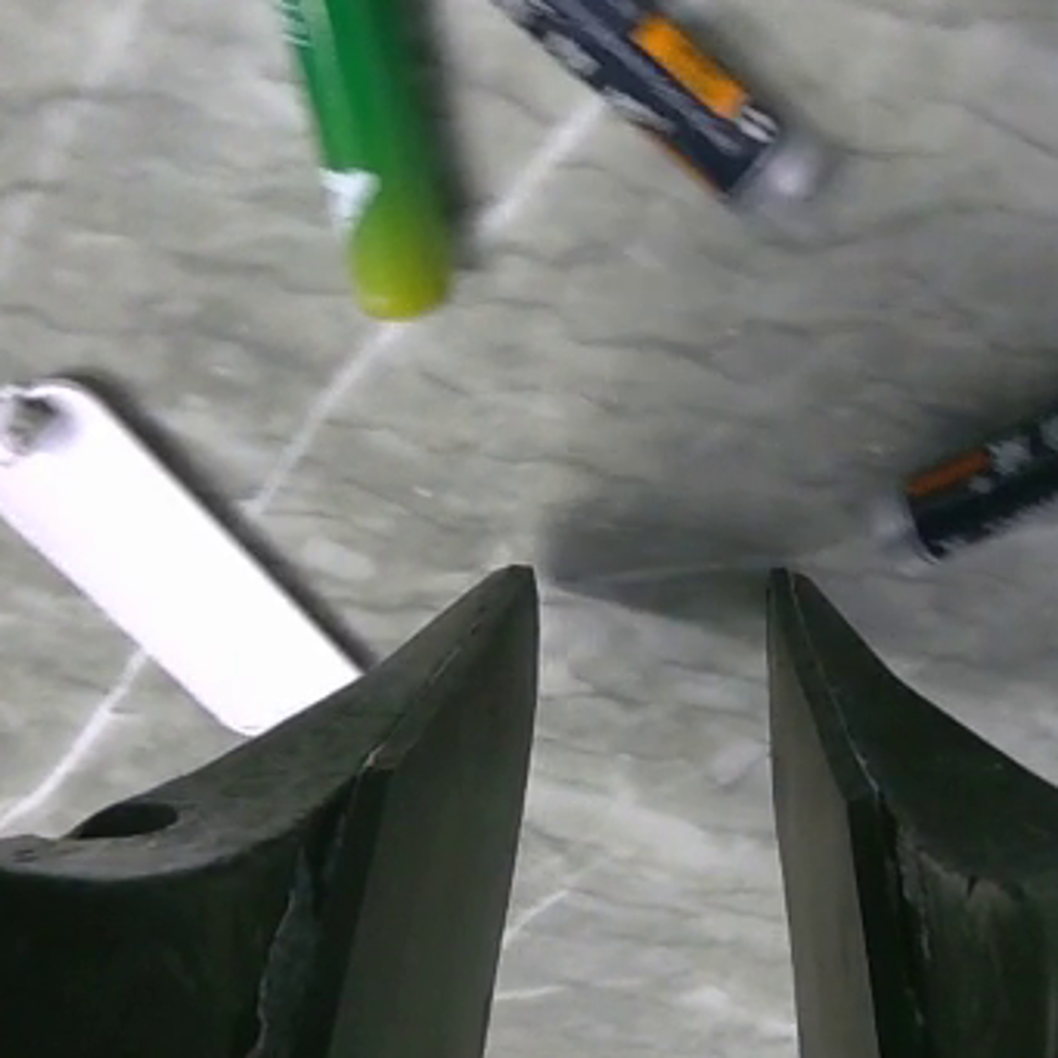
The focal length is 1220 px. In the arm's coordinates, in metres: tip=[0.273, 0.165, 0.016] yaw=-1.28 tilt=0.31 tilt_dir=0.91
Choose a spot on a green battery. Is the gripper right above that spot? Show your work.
Green battery: pixel (352, 76)
Where the gripper would land: (654, 573)
Offset right in the image: about -0.024 m
Offset up in the image: about 0.065 m
Image right, in the arm's axes = (cos(yaw), sin(yaw)) = (cos(-1.28), sin(-1.28)) = (0.287, -0.958)
Image up, in the arm's axes = (-sin(yaw), cos(yaw)) = (0.958, 0.287)
Move = offset right * image right + offset up * image up = -0.024 * (0.287, -0.958) + 0.065 * (0.958, 0.287) = (0.055, 0.042) m
Goal = tip + move = (0.273, 0.165) + (0.055, 0.042) = (0.328, 0.207) m
Distance to move = sqrt(0.055^2 + 0.042^2) = 0.069 m
Lined up (within 0.02 m)? 0.069 >= 0.02, so no
